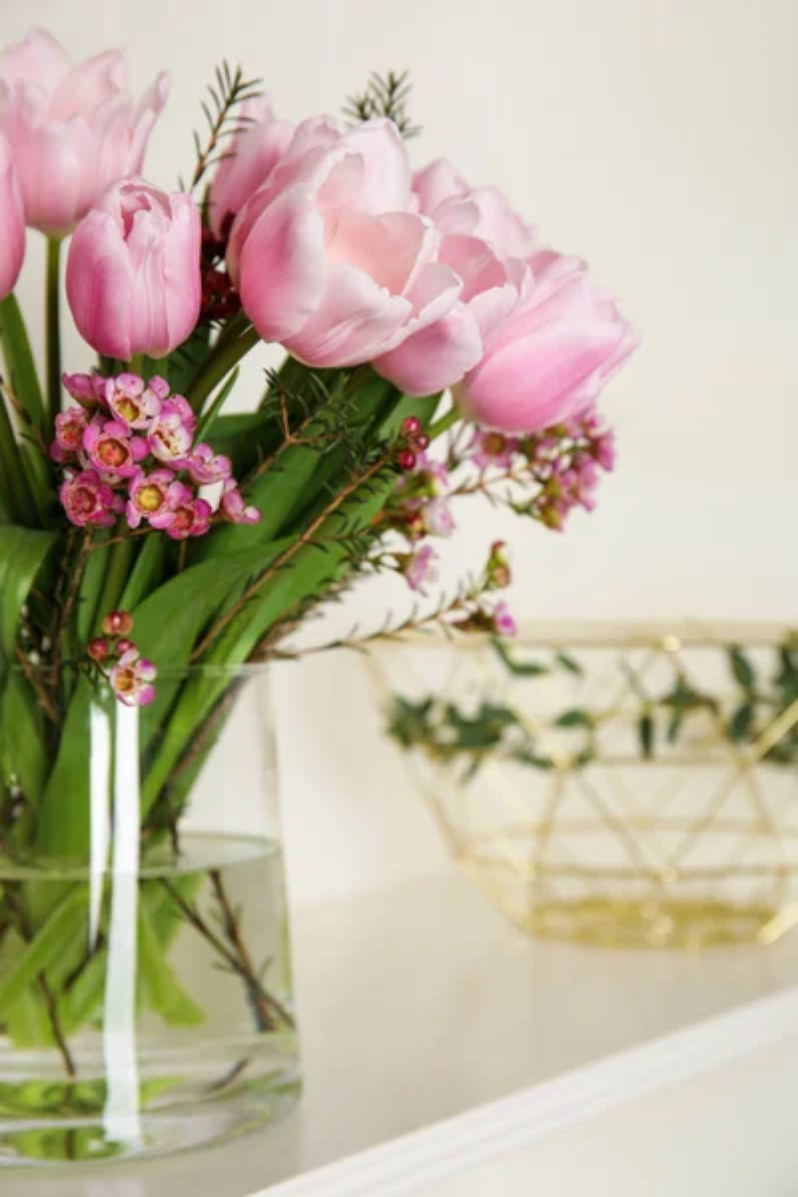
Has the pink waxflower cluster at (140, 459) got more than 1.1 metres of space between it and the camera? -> No.
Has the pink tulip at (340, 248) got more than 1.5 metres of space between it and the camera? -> No.
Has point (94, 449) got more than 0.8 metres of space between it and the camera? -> No.
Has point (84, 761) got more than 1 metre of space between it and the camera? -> No.
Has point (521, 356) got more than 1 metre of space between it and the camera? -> No.
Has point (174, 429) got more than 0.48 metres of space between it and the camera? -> Yes.
